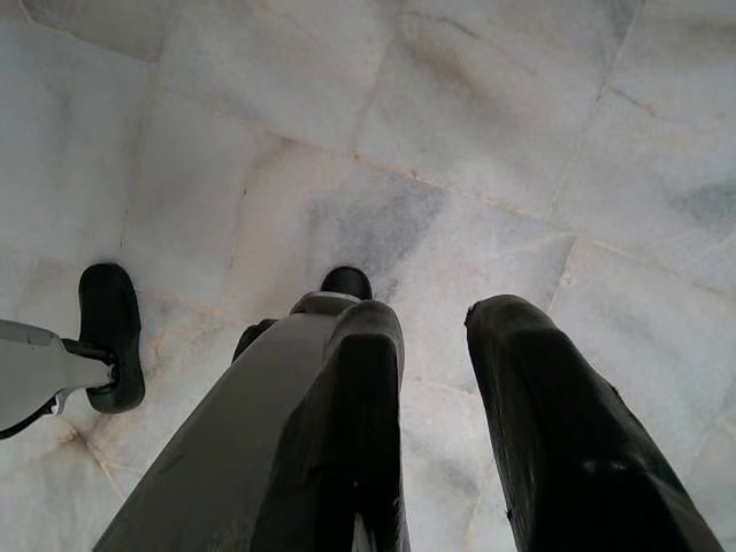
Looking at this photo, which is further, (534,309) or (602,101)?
(602,101)

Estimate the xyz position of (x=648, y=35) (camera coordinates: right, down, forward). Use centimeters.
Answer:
(37.3, -31.2, 60.9)

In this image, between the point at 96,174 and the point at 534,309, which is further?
the point at 96,174

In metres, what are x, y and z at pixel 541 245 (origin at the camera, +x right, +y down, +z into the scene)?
(0.234, -0.033, 0.620)

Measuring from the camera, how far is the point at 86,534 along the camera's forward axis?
664mm

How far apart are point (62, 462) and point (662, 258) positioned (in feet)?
2.911

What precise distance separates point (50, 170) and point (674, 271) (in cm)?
86.2

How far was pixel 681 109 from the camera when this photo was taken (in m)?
0.618

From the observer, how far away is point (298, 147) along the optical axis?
0.613 meters

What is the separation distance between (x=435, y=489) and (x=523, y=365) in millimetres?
653

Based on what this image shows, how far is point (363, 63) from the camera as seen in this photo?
613 millimetres

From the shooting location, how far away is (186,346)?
0.638 meters

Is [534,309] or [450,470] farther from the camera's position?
[450,470]

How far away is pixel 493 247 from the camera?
2.035 feet

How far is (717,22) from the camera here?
60.7cm

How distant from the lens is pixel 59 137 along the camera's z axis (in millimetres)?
619

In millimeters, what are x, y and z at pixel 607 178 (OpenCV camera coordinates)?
(321, -122, 612)

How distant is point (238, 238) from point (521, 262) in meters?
0.383

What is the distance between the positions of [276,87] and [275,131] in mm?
59

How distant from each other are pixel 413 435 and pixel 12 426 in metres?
0.457

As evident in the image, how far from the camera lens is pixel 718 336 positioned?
24.97 inches
